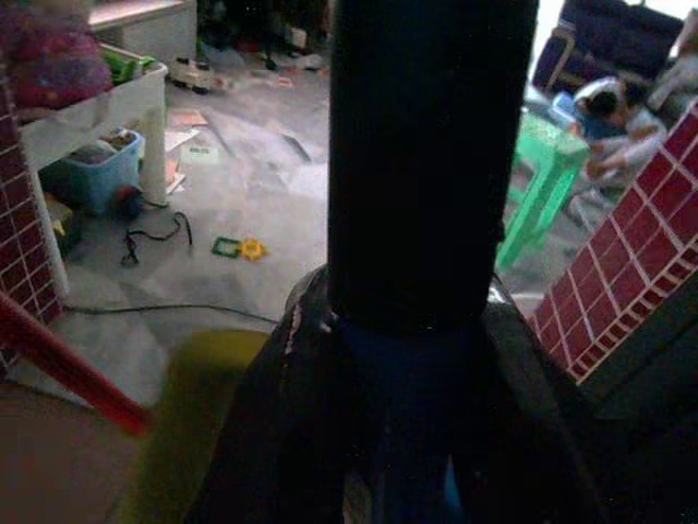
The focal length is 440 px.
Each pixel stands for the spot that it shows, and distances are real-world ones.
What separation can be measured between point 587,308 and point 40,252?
0.90m

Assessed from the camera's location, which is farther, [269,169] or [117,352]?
[269,169]

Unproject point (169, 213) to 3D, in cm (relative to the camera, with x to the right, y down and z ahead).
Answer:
(-49.5, -12.6, 122.9)

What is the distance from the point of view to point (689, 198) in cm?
45.9

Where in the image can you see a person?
(617, 120)

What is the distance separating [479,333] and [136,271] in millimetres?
1111

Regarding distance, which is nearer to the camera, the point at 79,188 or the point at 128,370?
the point at 128,370

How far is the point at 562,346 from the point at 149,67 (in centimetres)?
103.5

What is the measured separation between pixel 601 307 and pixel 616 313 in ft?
0.11

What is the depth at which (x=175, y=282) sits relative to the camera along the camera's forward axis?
105.6cm

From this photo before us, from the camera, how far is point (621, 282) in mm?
523

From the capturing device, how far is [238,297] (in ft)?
3.50

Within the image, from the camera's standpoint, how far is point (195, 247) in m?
1.16

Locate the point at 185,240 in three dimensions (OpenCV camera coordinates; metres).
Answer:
(-0.426, -0.047, 1.167)

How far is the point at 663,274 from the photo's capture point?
45.8cm

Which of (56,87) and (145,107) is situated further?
(145,107)

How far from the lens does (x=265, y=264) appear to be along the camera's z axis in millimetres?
1178

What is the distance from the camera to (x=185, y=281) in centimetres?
106.7
